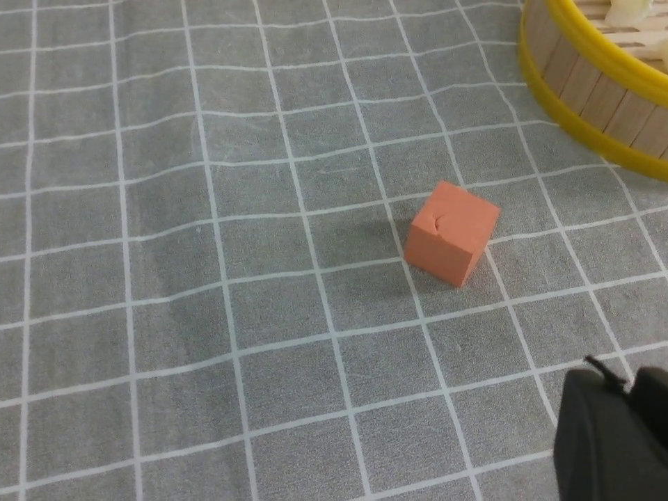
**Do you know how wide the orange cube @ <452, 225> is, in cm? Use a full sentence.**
In reality, the orange cube @ <452, 225> is 4 centimeters wide.

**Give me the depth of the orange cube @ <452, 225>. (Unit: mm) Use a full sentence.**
Measured from the camera, the orange cube @ <452, 225> is 319 millimeters away.

